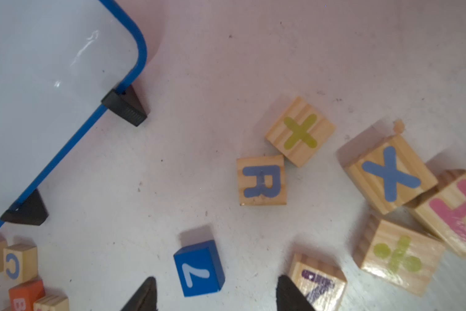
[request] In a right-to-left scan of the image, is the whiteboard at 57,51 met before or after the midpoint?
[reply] after
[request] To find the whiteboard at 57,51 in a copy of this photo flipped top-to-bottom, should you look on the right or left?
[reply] left
